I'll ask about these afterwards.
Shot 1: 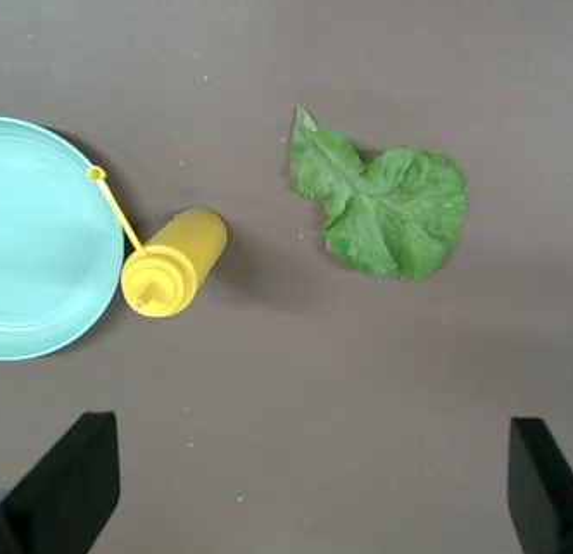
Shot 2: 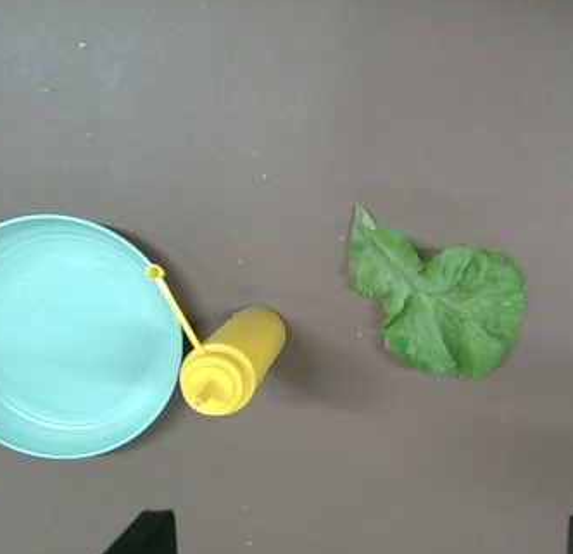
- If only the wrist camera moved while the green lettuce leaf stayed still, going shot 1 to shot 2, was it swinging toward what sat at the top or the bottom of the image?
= the top
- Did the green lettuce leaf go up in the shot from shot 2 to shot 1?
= yes
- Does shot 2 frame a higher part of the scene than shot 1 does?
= yes
